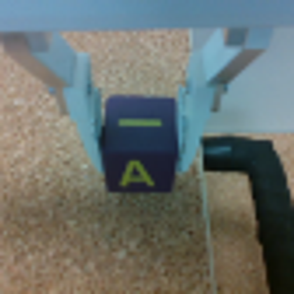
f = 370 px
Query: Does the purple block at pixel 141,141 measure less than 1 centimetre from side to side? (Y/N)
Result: N
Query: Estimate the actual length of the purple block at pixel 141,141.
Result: approximately 5.2 centimetres
